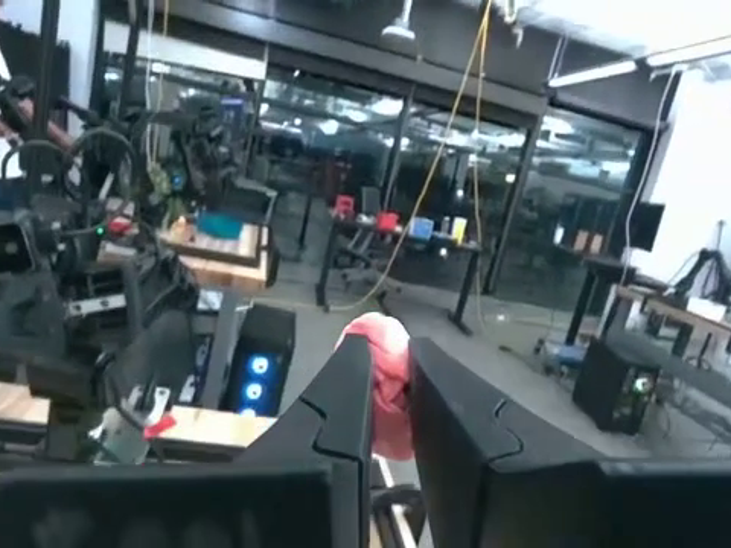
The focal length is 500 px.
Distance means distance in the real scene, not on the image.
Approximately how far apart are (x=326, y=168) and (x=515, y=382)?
2430 millimetres

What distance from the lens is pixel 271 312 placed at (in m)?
2.263

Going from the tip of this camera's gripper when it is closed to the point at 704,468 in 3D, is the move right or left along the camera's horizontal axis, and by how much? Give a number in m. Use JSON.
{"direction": "right", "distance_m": 0.018}

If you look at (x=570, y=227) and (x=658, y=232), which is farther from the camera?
(x=570, y=227)

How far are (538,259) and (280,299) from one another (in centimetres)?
253.0

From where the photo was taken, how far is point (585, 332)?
4.352m

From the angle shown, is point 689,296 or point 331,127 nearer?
point 689,296

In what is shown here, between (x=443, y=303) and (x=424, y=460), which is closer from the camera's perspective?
(x=424, y=460)

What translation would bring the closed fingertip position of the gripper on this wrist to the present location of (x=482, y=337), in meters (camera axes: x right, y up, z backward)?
(1.014, -0.537, -4.299)

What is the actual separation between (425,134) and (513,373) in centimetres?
221.8

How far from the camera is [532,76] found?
14.372 ft

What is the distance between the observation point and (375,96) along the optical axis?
4.377 metres

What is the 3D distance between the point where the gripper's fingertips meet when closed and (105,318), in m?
0.347

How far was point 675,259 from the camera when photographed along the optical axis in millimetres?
3812

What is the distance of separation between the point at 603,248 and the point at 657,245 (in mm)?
374

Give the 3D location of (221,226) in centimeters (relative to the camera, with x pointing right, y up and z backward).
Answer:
(-60.6, 20.2, -207.5)

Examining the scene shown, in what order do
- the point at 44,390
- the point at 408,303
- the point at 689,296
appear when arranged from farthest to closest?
1. the point at 408,303
2. the point at 689,296
3. the point at 44,390

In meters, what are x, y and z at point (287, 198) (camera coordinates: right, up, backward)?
(-0.720, 0.690, -4.529)

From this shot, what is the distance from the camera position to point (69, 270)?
41.0 cm

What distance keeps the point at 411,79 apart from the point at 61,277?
4352 mm

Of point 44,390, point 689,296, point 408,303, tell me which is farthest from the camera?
point 408,303

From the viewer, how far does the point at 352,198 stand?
4497 mm

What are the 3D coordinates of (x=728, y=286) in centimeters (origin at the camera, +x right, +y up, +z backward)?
(232.5, -8.3, -321.8)

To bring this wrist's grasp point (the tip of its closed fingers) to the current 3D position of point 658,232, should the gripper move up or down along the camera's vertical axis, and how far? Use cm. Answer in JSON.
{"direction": "up", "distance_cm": 32.1}

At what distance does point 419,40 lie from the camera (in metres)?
4.257

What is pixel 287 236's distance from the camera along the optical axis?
15.080 feet

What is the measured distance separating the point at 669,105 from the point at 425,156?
2.077 m
